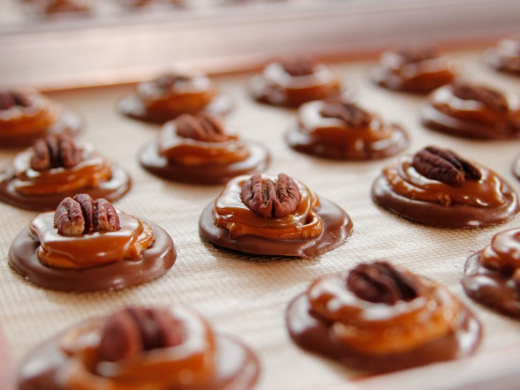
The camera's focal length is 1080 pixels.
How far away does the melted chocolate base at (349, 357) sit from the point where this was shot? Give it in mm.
298 mm
